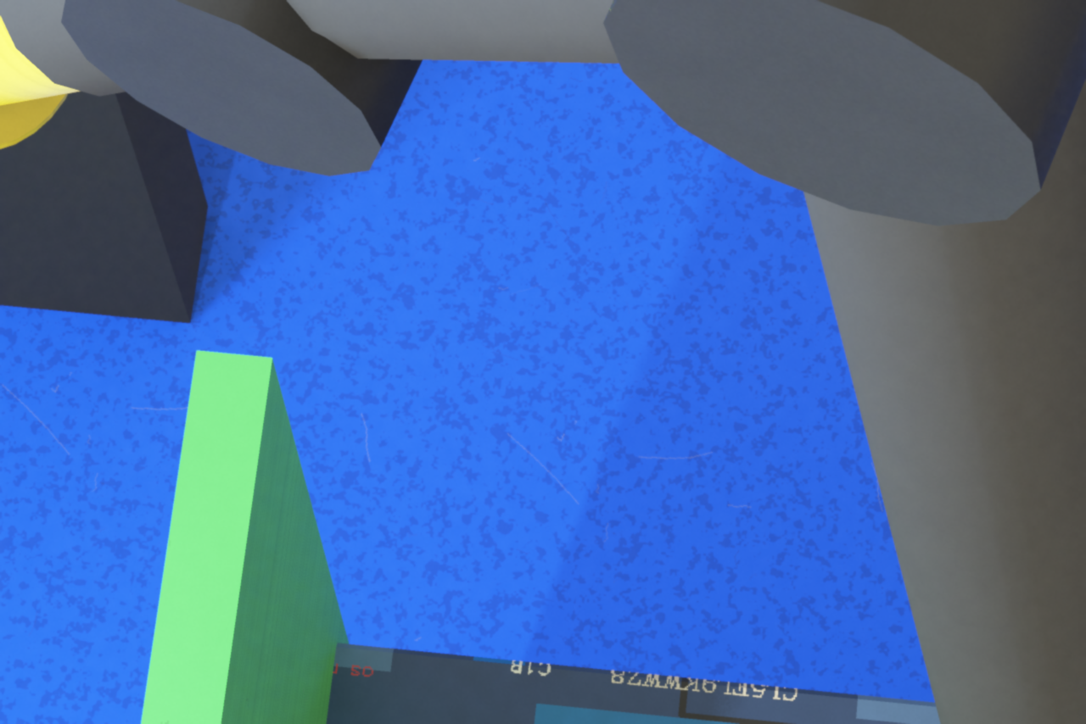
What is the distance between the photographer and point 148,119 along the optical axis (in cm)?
172.8

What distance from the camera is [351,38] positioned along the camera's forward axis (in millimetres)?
634

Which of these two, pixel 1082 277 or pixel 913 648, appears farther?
pixel 913 648

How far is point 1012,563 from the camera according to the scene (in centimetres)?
70.3

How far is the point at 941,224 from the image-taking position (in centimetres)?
52.3

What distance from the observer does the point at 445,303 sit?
1.937 m

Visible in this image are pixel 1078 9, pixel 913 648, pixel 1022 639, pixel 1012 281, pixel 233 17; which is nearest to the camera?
pixel 1078 9

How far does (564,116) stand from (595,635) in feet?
1.015

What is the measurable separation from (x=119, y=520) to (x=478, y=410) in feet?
0.683

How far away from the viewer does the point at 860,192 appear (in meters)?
0.525

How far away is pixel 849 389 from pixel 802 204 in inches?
4.50

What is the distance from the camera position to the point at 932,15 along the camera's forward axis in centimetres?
47.2

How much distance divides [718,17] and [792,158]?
4.1 cm

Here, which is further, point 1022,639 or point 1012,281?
point 1022,639

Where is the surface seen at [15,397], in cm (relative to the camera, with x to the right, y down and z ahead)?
(-29.6, 2.0, 192.2)

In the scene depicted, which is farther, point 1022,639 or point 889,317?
point 1022,639

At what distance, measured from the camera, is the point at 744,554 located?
6.185 feet

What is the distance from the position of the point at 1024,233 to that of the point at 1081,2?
8.3 cm

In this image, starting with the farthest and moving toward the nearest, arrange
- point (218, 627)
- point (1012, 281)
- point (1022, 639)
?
point (218, 627) > point (1022, 639) > point (1012, 281)

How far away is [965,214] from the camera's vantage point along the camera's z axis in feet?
1.693

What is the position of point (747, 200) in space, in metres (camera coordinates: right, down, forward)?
(0.117, -0.092, 1.955)

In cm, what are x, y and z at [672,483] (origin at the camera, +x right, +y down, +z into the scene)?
(7.2, 6.8, 189.9)

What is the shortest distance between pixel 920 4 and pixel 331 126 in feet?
0.702
